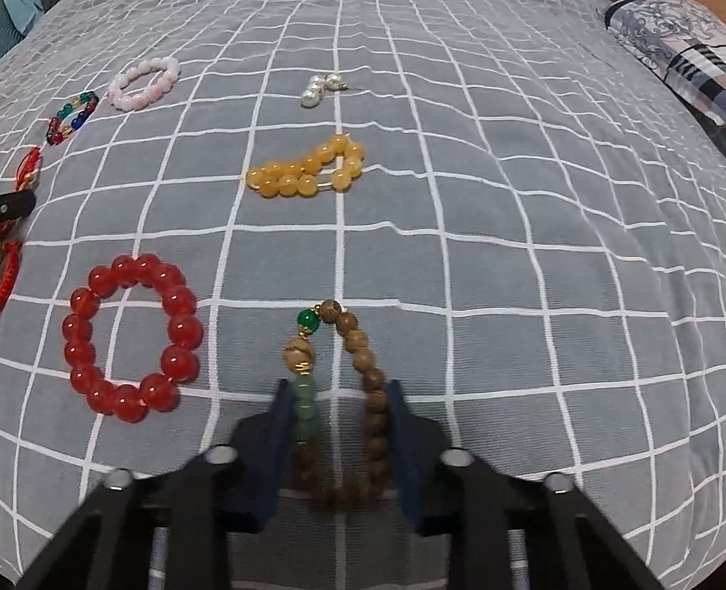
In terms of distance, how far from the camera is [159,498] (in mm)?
58

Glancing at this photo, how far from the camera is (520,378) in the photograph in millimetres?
129

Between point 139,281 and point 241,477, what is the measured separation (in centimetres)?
10.8

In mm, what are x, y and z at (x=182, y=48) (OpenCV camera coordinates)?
(-165, -236, 232)

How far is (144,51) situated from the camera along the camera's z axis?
0.236 metres

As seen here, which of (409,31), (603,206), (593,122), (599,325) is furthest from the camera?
(409,31)

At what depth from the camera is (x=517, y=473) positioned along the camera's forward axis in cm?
10.9

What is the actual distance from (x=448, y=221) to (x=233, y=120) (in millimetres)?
139

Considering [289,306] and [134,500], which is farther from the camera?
[289,306]

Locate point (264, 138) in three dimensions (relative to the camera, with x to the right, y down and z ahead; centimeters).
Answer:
(-5.3, -8.8, 17.4)

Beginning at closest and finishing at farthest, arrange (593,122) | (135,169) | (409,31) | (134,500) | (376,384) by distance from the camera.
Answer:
(134,500)
(376,384)
(135,169)
(593,122)
(409,31)

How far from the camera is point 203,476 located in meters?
0.062

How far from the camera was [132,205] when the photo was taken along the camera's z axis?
0.491 ft

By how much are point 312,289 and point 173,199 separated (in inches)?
3.58

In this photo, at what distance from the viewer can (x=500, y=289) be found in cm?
14.6

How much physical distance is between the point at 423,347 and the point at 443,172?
0.316 ft

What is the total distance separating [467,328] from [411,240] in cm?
4.5

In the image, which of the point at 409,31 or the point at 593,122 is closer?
the point at 593,122

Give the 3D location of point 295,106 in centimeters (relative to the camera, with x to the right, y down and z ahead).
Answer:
(-4.0, -11.6, 18.8)

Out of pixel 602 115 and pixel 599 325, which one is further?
pixel 602 115

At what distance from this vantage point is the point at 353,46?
0.234 metres

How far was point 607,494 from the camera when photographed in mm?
100

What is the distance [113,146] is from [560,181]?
0.936ft
